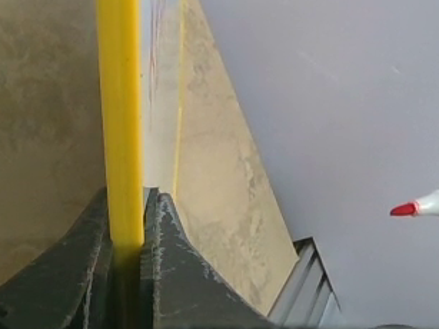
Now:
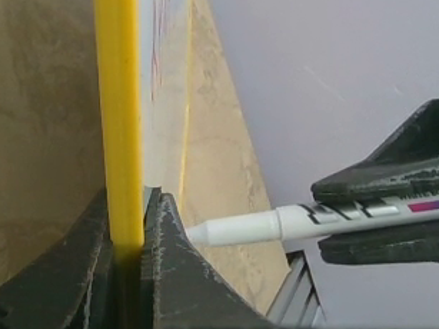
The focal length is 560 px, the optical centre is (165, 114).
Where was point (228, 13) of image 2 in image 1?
[218, 3]
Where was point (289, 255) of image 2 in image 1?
[297, 243]
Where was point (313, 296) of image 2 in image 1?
[325, 283]
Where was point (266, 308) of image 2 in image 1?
[273, 299]
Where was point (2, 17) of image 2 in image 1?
out of view
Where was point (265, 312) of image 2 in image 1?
[270, 305]
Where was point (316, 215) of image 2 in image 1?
moved
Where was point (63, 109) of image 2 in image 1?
[34, 123]
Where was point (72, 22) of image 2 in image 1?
[41, 32]
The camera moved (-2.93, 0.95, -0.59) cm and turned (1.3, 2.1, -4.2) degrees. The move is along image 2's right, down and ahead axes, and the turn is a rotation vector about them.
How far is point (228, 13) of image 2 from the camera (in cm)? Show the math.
Match in image 1: (218, 3)
Lens distortion: small
With the camera's turn undone = (218, 3) rotated by (-1.3, -2.1, 4.2) degrees = (205, 20)
Disparity in x = 205 - 228 = -23 px
Pixels from centre = 205 - 165 = 40 px
Depth = (focal length * move right - pixels from centre * move ahead) / disparity = (560 * (-2.93) - 40 * (-0.59)) / (-23) = (-1640.8 - (-23.6)) / (-23) = -1617.2 / (-23) = 70.3 cm
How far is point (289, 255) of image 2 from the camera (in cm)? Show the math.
Match in image 1: (297, 243)
Lens distortion: small
With the camera's turn undone = (297, 243) rotated by (-1.3, -2.1, 4.2) degrees = (266, 264)
Disparity in x = 266 - 289 = -23 px
Pixels from centre = 266 - 165 = 101 px
Depth = (focal length * move right - pixels from centre * move ahead) / disparity = (560 * (-2.93) - 101 * (-0.59)) / (-23) = (-1640.8 - (-59.59)) / (-23) = -1581.21 / (-23) = 68.7 cm
